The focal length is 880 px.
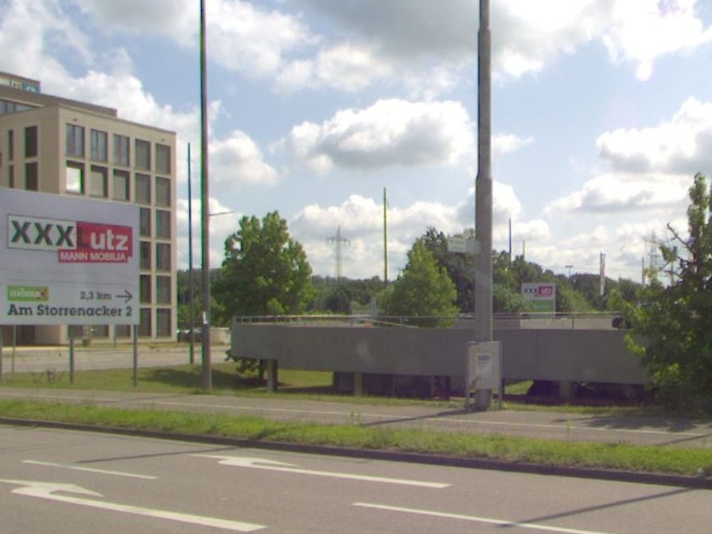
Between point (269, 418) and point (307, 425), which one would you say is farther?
point (269, 418)

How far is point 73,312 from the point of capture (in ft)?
105

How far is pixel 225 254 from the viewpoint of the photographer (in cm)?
4514

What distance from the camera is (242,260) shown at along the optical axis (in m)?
45.0

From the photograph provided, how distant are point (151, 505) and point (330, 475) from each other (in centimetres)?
239

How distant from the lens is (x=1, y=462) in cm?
1216

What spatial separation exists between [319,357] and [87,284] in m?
10.0

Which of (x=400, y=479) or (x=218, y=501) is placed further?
(x=400, y=479)

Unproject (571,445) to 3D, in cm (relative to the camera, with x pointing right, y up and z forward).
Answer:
(284, -226, 1118)

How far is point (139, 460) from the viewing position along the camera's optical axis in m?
12.2

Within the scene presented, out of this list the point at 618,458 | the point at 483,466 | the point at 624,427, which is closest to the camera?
the point at 618,458

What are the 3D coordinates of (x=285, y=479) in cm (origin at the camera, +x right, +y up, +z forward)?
(-79, -236, 1024)

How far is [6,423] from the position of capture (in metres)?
18.0

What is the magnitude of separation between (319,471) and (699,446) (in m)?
5.00

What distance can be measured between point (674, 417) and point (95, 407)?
11305 millimetres

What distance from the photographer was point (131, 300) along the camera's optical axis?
33578mm

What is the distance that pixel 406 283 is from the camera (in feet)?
185

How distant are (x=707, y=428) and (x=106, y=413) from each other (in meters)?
10.8

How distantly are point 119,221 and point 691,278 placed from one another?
2319 cm

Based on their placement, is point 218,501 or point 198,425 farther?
point 198,425

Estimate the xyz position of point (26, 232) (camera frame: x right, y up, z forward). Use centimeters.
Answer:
(-1051, 99, 3090)

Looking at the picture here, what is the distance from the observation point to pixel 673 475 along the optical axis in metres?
9.12

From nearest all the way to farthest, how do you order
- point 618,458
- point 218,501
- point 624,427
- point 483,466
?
point 218,501 < point 618,458 < point 483,466 < point 624,427
